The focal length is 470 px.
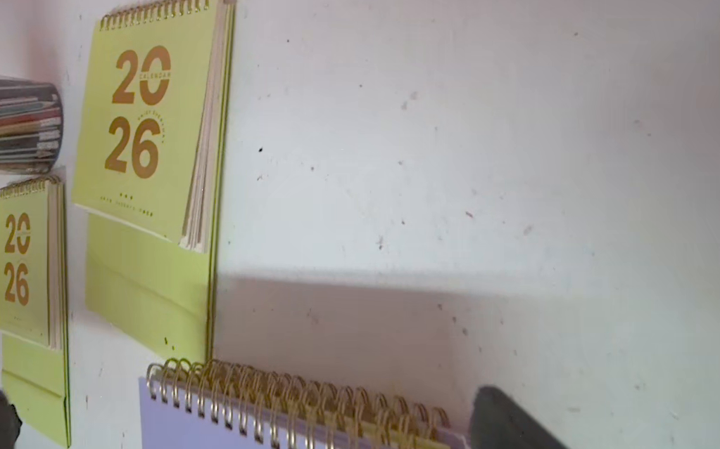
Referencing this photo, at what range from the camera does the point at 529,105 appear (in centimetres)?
18.2

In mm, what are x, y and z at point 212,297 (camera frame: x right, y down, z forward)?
(-89, 40, 276)

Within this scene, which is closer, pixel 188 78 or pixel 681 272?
pixel 681 272

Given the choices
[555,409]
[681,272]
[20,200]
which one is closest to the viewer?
[681,272]

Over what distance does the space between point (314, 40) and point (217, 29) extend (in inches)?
2.49

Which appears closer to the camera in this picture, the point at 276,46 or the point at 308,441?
the point at 308,441

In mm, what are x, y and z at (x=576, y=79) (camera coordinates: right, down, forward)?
(69, -47, 175)

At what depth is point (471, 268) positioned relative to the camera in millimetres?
198

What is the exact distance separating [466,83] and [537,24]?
0.03 meters

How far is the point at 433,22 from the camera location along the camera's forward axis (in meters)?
0.20

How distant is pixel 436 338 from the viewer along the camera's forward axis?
0.21m

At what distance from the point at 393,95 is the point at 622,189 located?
8.5 cm

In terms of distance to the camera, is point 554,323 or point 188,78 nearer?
point 554,323

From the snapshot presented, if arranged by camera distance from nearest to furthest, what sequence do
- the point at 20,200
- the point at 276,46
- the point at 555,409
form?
the point at 555,409 < the point at 276,46 < the point at 20,200

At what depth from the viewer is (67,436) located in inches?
15.14

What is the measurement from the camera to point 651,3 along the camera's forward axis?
162 millimetres

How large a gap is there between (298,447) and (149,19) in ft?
0.82

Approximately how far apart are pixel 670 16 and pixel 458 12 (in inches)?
2.51

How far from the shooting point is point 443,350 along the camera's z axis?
0.678 feet

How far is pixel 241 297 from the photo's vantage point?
0.27 m

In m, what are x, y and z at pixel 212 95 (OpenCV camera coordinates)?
(-0.084, -0.068, 0.251)

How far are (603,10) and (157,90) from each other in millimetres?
232

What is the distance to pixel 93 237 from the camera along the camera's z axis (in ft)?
1.14
